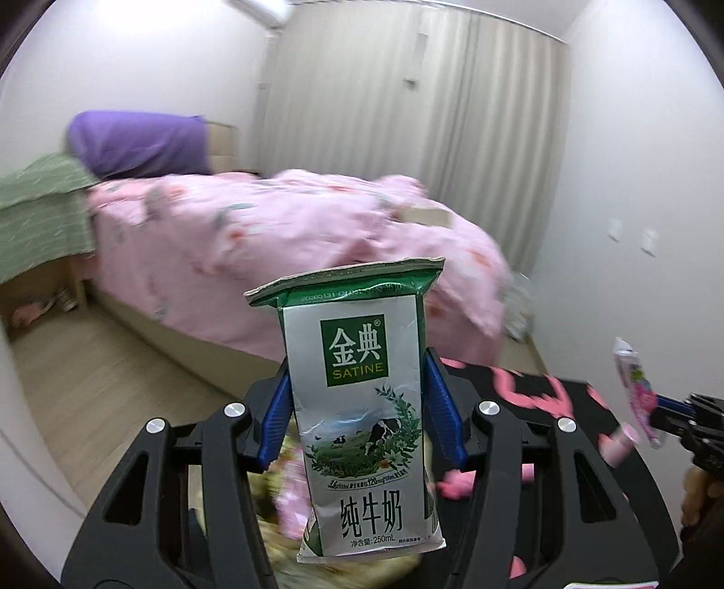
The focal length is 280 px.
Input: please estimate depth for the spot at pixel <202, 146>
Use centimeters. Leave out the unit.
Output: 165.1
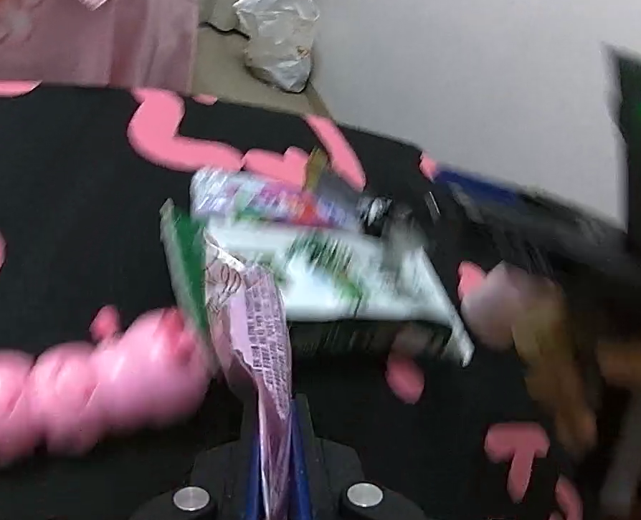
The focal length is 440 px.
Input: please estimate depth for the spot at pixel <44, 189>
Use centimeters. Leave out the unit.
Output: 19.4
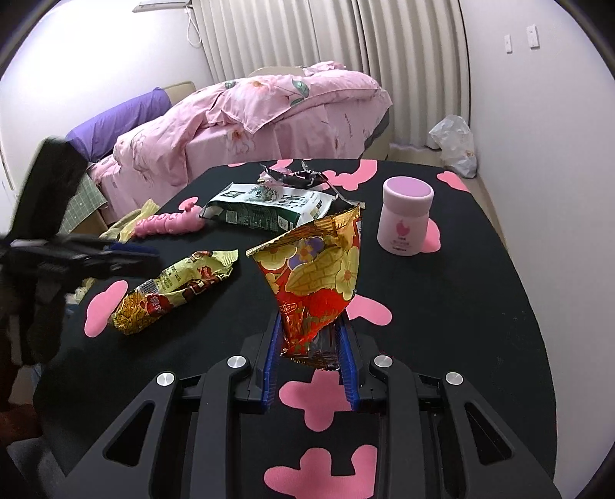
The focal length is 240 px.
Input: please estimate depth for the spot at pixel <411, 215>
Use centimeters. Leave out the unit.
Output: 20.0
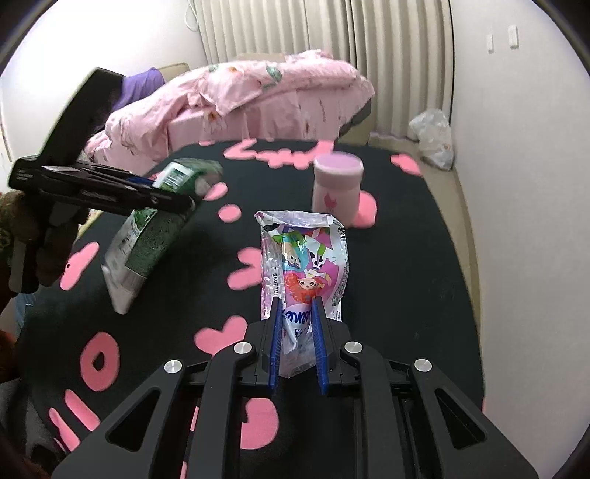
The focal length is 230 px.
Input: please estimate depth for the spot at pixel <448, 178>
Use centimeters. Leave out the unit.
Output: 124.2
